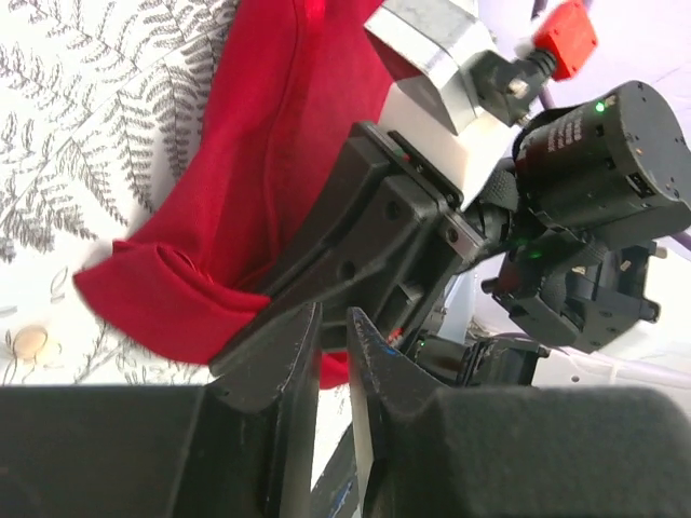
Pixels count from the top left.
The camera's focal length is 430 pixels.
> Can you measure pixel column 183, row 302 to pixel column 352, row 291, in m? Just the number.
0.075
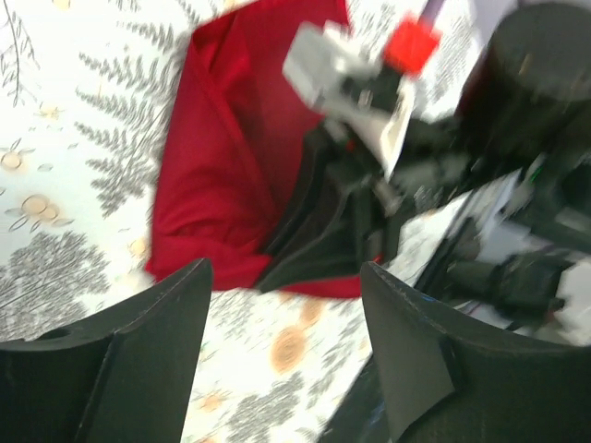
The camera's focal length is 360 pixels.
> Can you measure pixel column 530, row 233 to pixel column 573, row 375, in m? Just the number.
0.225
